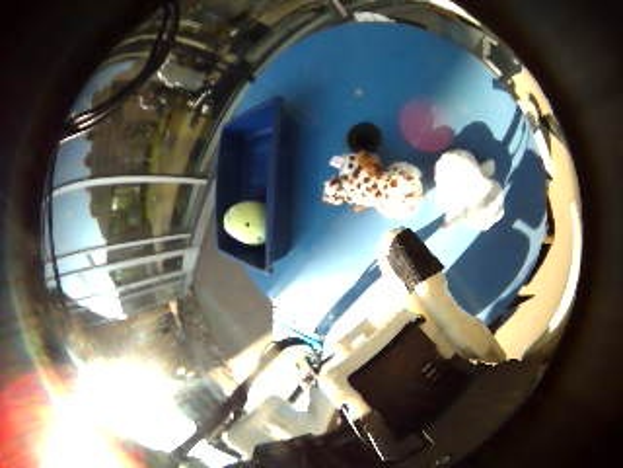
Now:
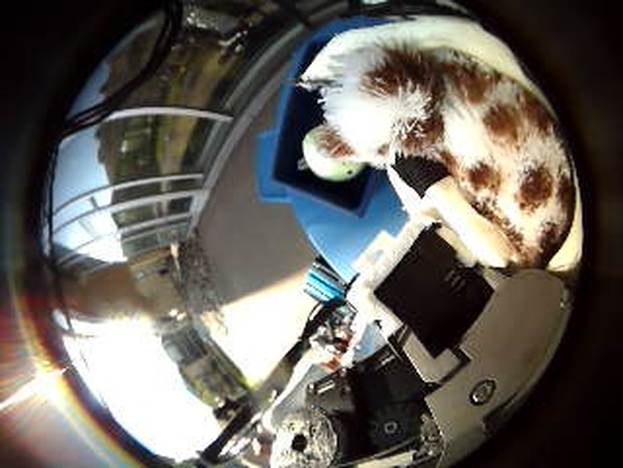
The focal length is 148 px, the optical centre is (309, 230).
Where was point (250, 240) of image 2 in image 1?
[241, 292]
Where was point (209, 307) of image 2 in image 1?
[215, 363]
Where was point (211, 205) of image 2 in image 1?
[201, 263]
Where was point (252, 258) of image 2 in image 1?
[246, 309]
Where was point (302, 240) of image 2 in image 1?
hidden
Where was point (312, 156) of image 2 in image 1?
[230, 232]
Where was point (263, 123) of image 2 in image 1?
hidden
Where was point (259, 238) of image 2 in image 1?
[249, 289]
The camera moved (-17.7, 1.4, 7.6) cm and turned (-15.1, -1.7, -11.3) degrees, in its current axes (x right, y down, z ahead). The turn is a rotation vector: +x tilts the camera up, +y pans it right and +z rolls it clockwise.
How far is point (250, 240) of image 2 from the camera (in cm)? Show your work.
Same point in image 1: (241, 292)
Lens distortion: too large to triangulate
Depth ≈ 191.4 cm
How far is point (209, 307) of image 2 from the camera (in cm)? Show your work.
Same point in image 1: (215, 363)
Lens distortion: too large to triangulate
Depth ≈ 391.1 cm
